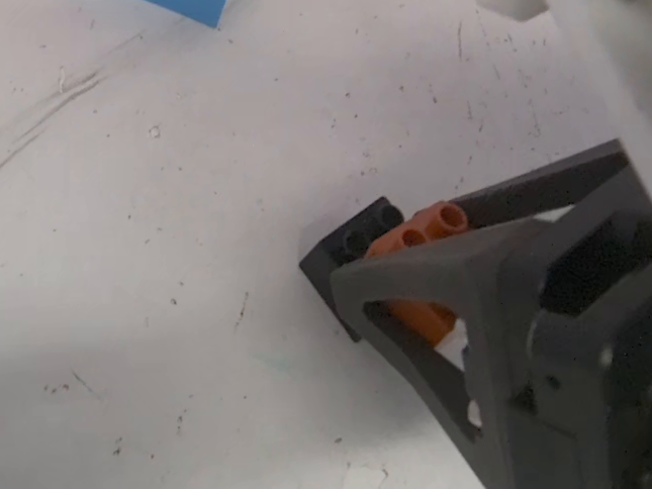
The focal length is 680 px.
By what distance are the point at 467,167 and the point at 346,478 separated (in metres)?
0.125

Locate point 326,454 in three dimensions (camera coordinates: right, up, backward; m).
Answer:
(-0.002, -0.061, -0.217)

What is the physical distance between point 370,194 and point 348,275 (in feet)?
0.190

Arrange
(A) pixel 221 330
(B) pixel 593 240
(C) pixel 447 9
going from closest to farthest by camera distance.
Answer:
(B) pixel 593 240, (A) pixel 221 330, (C) pixel 447 9

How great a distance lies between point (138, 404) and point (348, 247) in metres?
0.080

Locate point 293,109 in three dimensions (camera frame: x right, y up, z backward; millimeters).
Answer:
(-14, 48, -260)

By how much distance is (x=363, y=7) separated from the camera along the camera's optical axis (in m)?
0.294

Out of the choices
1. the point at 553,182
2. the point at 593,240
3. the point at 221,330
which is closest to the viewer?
the point at 593,240

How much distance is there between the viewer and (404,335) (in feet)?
0.673

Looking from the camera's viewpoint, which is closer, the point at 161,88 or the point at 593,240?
the point at 593,240

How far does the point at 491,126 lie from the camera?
0.968 feet

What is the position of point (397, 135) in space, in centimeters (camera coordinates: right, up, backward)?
(2.5, 3.9, -27.4)

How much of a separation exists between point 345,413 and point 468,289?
83 millimetres

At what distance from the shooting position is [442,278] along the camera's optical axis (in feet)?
0.550

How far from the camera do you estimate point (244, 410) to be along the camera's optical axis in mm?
211

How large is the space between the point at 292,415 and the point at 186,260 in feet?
0.189

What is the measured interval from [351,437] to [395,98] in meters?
0.128

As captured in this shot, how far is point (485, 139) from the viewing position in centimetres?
29.1

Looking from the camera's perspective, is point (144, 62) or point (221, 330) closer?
point (221, 330)

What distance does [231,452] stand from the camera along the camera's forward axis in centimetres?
20.4

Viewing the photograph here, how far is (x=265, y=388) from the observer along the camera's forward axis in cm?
21.6

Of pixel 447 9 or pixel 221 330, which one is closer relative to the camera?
pixel 221 330

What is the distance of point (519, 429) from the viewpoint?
0.490 ft
